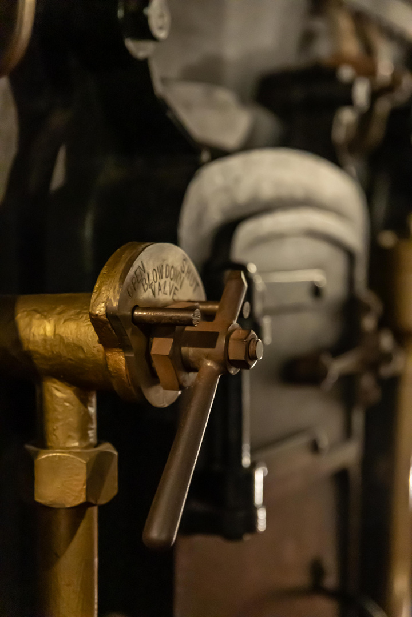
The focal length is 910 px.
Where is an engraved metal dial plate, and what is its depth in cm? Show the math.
Pixel: (141, 291)
Edges: (134, 389), (150, 244)
Size in the image = √((150 − 134)² + (389 − 244)²) = 146 px
Real size ≈ 9.7 cm
Depth = focal length × real size / size in the image = 910 × 9.7 / 146 = 60.5 cm
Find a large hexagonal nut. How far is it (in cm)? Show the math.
Pixel: (74, 476)
Edges: (34, 477), (117, 473)
Size in the image = √((117 − 34)² + (477 − 473)²) = 83 px
Real size ≈ 5.8 cm
Depth = focal length × real size / size in the image = 910 × 5.8 / 83 = 63.6 cm
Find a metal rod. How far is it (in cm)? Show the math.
Pixel: (180, 461)
Edges: (154, 547), (212, 365)
Size in the image = √((212 − 154)² + (547 − 365)²) = 191 px
Real size ≈ 11.2 cm
Depth = focal length × real size / size in the image = 910 × 11.2 / 191 = 53.4 cm
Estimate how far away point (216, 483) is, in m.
0.810
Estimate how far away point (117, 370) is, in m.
0.597
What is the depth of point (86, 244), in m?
0.758
